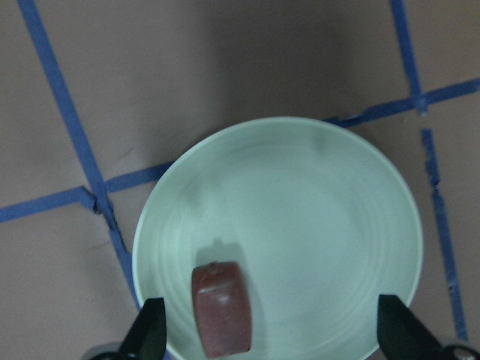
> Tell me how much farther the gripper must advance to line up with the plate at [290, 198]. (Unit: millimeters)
It's 95 millimeters.
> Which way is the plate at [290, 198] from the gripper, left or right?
Right for the plate at [290, 198].
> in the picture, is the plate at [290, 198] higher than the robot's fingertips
Yes.
